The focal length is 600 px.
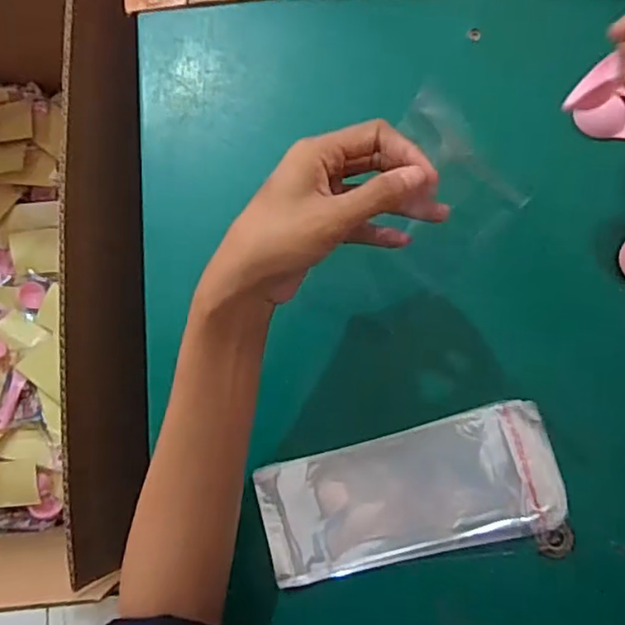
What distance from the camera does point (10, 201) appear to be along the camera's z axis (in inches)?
34.25

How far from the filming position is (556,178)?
43.5 cm

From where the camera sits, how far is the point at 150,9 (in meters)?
0.476

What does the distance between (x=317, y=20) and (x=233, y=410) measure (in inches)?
12.34

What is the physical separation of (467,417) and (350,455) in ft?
0.262

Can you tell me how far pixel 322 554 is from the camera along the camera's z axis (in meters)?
0.384

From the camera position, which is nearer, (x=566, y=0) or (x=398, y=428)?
(x=398, y=428)

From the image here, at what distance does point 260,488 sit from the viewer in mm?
395

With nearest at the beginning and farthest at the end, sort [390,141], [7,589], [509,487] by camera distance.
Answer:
1. [390,141]
2. [509,487]
3. [7,589]

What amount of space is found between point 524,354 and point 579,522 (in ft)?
0.364

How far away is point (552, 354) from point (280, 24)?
12.51 inches

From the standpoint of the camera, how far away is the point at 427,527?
1.258 feet

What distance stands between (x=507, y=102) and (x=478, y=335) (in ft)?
0.598

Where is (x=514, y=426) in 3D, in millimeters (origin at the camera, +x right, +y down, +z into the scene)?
(131, 73, 383)

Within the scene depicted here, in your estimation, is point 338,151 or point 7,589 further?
point 7,589

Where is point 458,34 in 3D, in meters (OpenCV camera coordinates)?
(0.113, -0.213, 0.456)

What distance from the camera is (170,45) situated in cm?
46.7

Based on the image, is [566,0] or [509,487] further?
[566,0]

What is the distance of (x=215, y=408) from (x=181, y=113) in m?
0.248

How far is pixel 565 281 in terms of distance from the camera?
41.0 centimetres

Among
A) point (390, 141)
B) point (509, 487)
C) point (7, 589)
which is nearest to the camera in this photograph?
point (390, 141)

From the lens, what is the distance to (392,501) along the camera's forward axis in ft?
1.280

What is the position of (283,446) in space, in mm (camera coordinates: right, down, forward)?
(-18, 90, 407)
